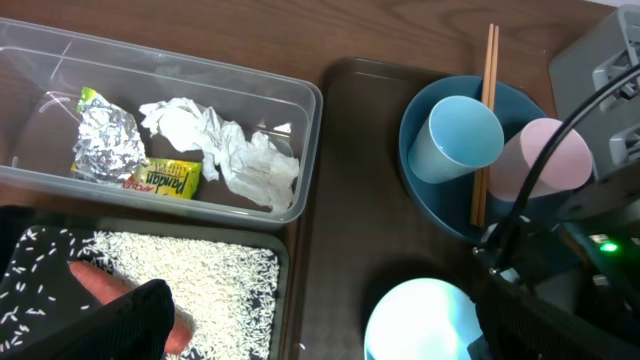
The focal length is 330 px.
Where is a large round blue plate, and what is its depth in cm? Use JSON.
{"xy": [443, 199], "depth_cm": 37.4}
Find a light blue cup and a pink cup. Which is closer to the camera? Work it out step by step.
Light blue cup: at (458, 143), depth ≈ 35.7 cm
Pink cup: at (565, 174), depth ≈ 31.4 cm
Depths: 31.4 < 35.7
Answer: pink cup
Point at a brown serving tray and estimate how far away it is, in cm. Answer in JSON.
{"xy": [372, 245], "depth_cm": 35.1}
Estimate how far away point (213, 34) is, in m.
0.41
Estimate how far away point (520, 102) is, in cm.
38.8
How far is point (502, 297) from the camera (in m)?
0.08
